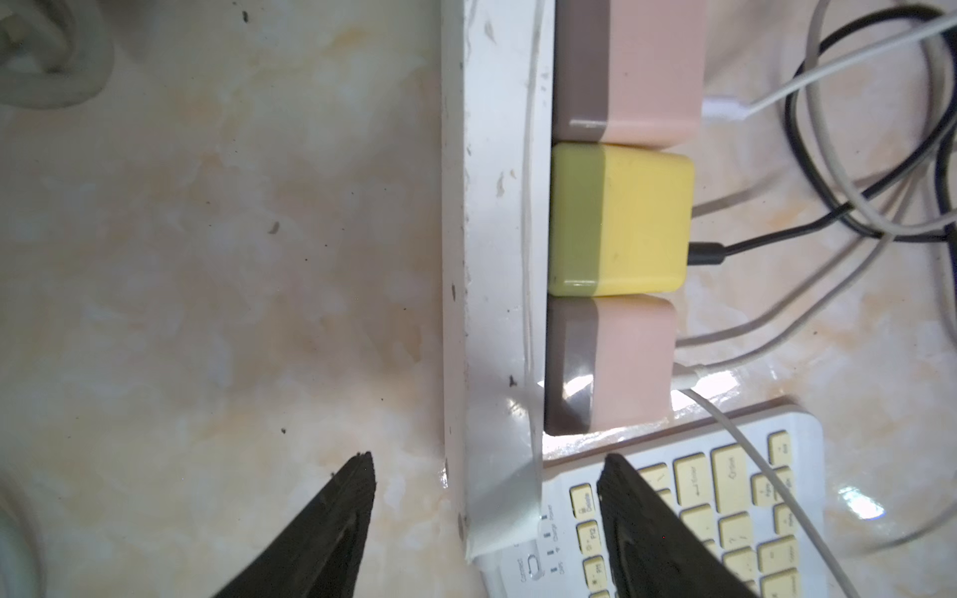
Operator: Forward distance along the approach axis, fingertips to the white power strip near column 492, row 207?
Robot: Approx. 24 millimeters.
Operator: Distance and direction, both horizontal and vertical, from the gripper's aim to the white power strip near column 492, row 207?
Robot: That's 3 millimeters right and 66 millimeters up.
